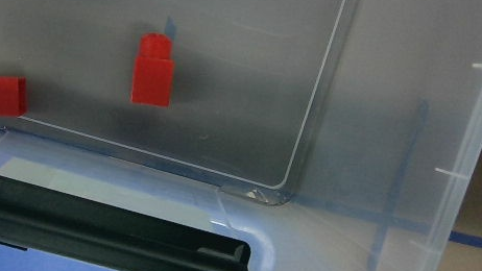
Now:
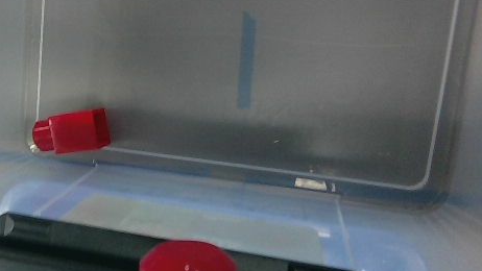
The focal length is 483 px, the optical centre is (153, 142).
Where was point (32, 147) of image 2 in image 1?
out of view
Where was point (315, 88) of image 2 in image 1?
[214, 95]
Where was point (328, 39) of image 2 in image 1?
[231, 57]
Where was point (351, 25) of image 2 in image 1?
[250, 50]
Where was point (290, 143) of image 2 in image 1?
[187, 138]
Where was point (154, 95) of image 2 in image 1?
[75, 76]
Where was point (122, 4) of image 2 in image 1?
out of view
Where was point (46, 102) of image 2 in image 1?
out of view
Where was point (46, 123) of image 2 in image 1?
out of view
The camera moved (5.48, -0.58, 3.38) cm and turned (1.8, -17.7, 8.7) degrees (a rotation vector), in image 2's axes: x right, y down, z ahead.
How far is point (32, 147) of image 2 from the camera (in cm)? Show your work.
Same point in image 1: out of view, so can't triangulate
Depth ≈ 42.0 cm
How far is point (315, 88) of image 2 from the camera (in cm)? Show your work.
Same point in image 1: (214, 95)
Lens distortion: small
Without the rotation = (214, 95) rotated by (-1.8, 17.7, -8.7) degrees = (368, 85)
Shift in x = 368 - 315 = 53 px
Pixels from centre = 368 - 153 = 215 px
Depth = (focal length × move right - pixels from centre × move ahead) / shift = (483 × 5.48 - 215 × 3.38) / 53 = (2646.84 - 726.7) / 53 = 1920.14 / 53 = 36.2 cm
